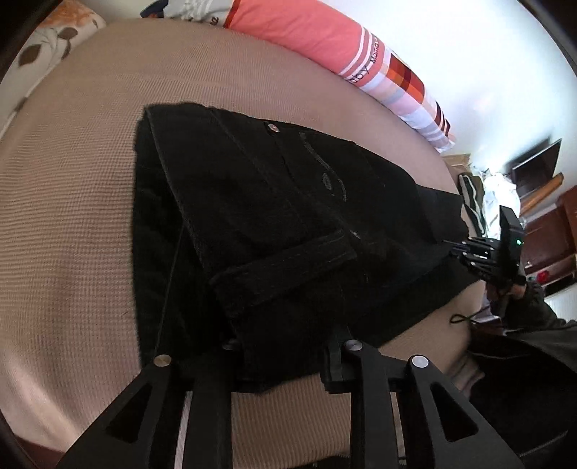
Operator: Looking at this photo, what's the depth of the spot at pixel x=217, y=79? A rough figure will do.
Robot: 8in.
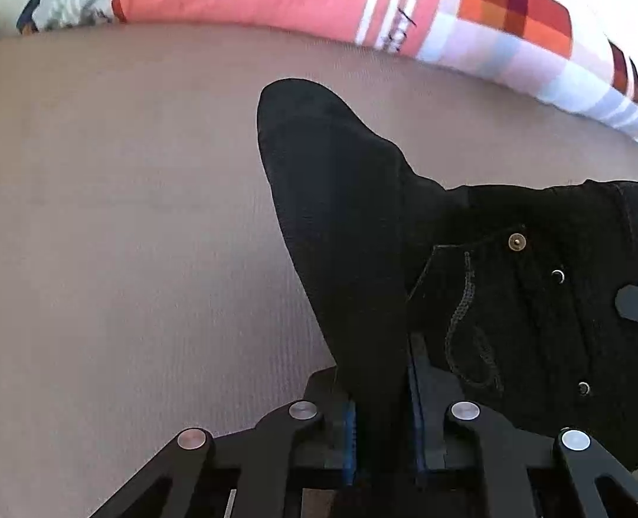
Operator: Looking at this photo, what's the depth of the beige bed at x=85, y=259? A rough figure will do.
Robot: 8in.
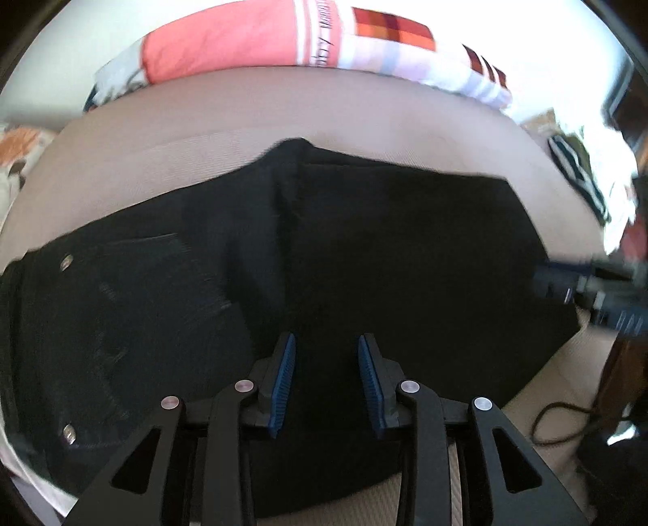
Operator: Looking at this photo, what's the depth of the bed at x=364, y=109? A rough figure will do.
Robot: 11in.
